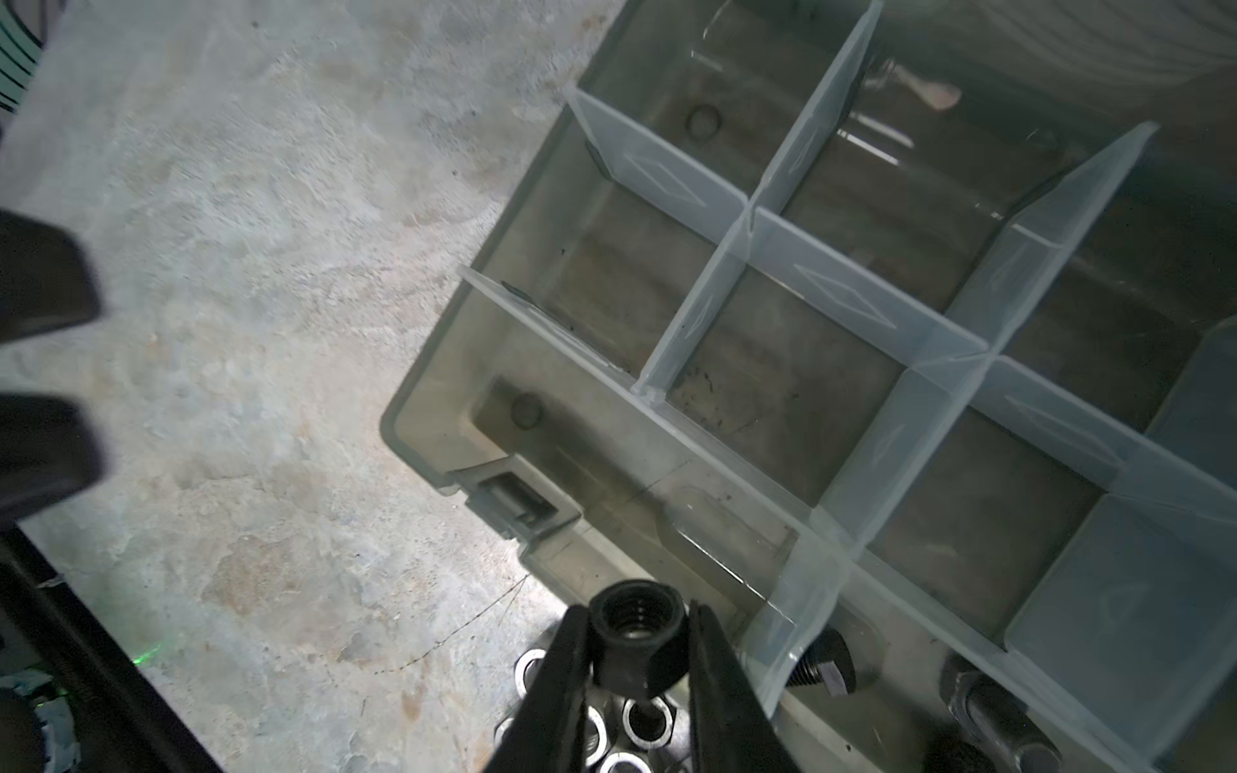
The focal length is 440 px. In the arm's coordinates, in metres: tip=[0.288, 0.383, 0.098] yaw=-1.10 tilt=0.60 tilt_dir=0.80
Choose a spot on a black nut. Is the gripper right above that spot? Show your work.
Black nut: at (638, 616)
Going straight down, the gripper lands at: (675, 531)
Offset right in the image ≈ 0.002 m
Offset up in the image ≈ 0.004 m
Image right, in the arm's axes = (cos(yaw), sin(yaw)) = (cos(-1.10), sin(-1.10)) = (0.454, -0.891)
Image up, in the arm's axes = (-sin(yaw), cos(yaw)) = (0.891, 0.454)
Move = offset right × image right + offset up × image up = 0.002 × (0.454, -0.891) + 0.004 × (0.891, 0.454) = (0.004, 0.000) m
Goal = tip + move = (0.288, 0.383) + (0.004, 0.000) = (0.292, 0.383) m
Distance to move = √(0.004² + 0.000²) = 0.004 m
Lined up (within 0.02 m)? 0.004 < 0.02, so yes
